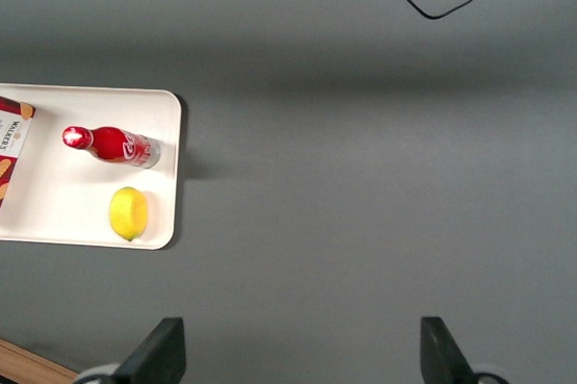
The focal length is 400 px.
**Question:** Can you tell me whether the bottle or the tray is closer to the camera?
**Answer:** The bottle

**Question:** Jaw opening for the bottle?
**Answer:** 4.8 centimeters

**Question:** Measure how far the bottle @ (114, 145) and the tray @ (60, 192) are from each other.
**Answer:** 22.4 centimeters

